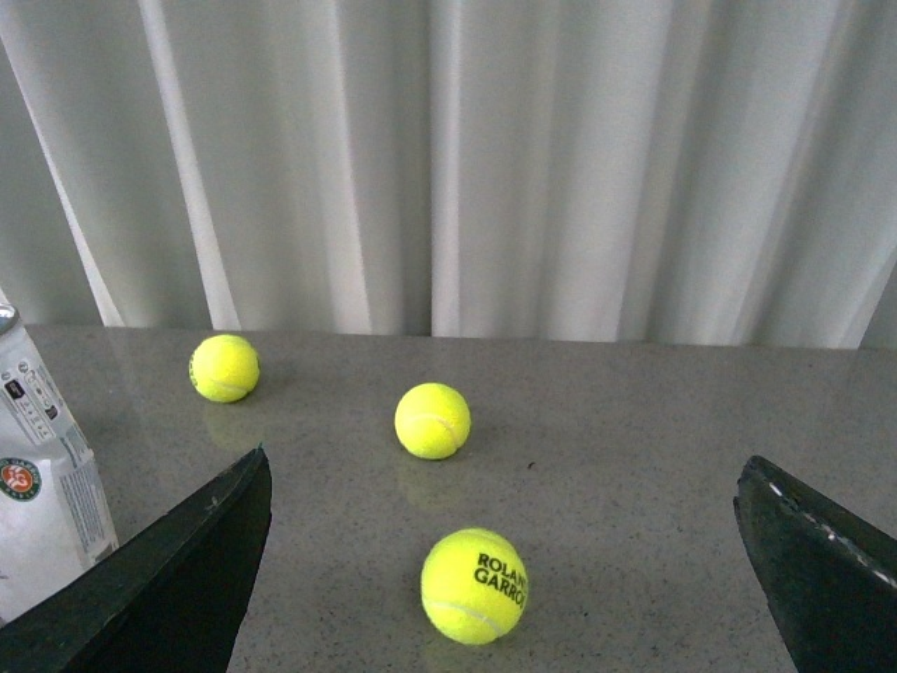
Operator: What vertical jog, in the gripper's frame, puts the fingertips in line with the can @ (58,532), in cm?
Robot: It's 18.0 centimetres down.
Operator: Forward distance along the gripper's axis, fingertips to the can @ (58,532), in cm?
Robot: Close to 14.1 centimetres.
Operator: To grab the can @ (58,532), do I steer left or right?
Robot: Hmm, left.
